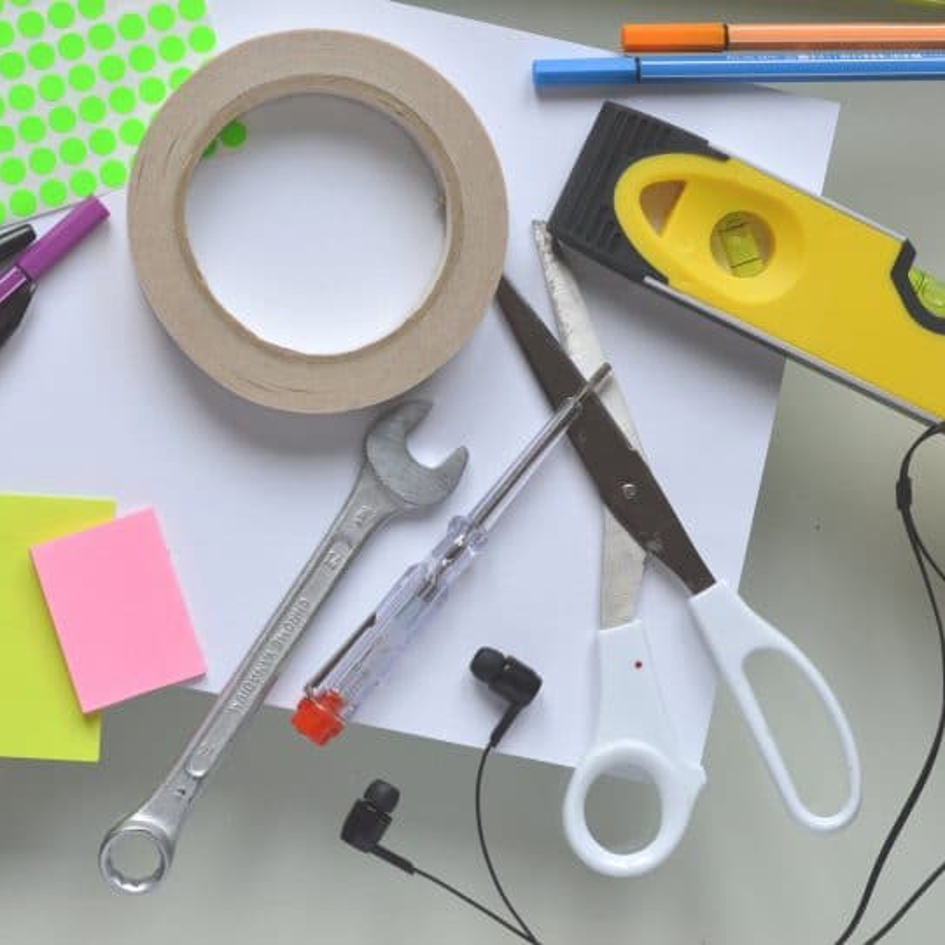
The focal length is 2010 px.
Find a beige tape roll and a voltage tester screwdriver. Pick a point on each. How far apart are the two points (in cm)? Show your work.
Beige tape roll: at (380, 93), depth: about 57.3 cm
Voltage tester screwdriver: at (422, 592), depth: about 58.5 cm
Difference across the image: about 14.4 cm
Depth difference = 58.5 - 57.3 = 1.2 cm
Distance = sqrt(difference across the image^2 + depth difference^2) = sqrt(14.4^2 + 1.2^2) = 14.4 cm
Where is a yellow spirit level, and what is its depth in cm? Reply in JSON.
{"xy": [770, 265], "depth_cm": 59.0}
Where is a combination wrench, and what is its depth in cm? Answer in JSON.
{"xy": [286, 629], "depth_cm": 58.6}
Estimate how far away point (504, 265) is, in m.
0.59
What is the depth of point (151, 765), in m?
0.67
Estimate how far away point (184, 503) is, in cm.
59.3
